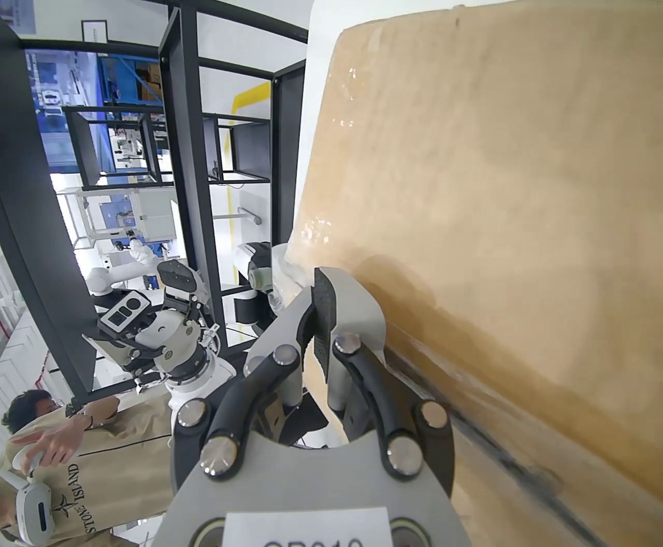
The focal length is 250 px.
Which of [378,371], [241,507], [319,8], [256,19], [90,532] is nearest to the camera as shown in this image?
[241,507]

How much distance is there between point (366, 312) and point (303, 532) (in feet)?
0.207

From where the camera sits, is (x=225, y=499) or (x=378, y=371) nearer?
(x=225, y=499)

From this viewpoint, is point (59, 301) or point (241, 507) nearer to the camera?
point (241, 507)

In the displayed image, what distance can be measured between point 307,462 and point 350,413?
30 millimetres

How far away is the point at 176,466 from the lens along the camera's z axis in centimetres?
6.1

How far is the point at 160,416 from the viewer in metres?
0.803

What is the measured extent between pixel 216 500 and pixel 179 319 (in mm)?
307

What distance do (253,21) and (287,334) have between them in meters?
0.637

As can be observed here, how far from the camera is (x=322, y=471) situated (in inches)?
2.40

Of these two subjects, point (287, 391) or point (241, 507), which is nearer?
point (241, 507)

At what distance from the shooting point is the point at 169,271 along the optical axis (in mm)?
314

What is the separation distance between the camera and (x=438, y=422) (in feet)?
0.217

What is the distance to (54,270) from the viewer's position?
523 millimetres

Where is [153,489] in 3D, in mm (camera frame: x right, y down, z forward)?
(-470, 607, 693)

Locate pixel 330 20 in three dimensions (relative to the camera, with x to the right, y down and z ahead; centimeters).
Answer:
(1.7, -35.7, 32.3)

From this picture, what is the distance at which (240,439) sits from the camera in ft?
0.205

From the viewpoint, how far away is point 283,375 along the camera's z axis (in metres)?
0.079

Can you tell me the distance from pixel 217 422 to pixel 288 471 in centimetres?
2.2

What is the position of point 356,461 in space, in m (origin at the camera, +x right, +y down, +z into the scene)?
(0.009, 0.046, 0.062)

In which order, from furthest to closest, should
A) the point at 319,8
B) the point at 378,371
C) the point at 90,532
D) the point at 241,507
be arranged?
the point at 90,532
the point at 319,8
the point at 378,371
the point at 241,507

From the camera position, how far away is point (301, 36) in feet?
1.617

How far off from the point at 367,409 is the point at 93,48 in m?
0.956
